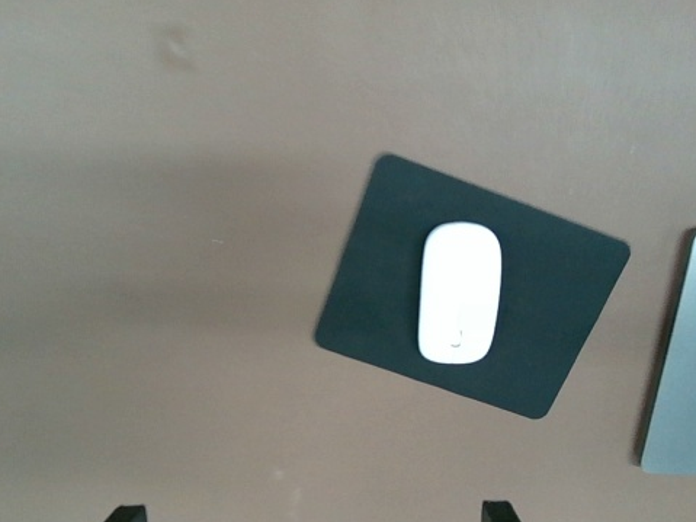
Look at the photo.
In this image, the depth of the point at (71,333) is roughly 0.46 meters.
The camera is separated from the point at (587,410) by 0.46 meters.
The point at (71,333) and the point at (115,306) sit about 0.05 meters from each other.
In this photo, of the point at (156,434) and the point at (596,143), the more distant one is the point at (156,434).
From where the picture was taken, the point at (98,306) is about 0.46 meters away.
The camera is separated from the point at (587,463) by 0.48 meters.
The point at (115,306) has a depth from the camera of 0.46 meters.
